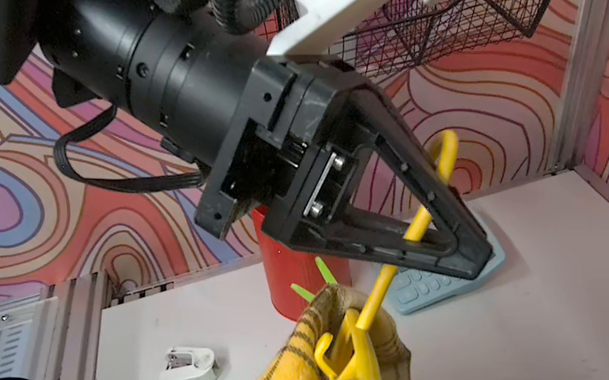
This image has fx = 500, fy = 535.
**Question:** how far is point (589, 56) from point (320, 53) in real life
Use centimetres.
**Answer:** about 63.0 centimetres

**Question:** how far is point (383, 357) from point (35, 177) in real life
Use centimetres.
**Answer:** about 53.5 centimetres

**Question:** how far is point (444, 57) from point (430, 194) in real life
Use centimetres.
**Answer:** about 50.9 centimetres

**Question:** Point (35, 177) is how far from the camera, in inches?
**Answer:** about 24.8 inches

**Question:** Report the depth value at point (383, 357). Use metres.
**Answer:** about 0.255 metres

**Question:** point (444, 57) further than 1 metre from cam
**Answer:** no

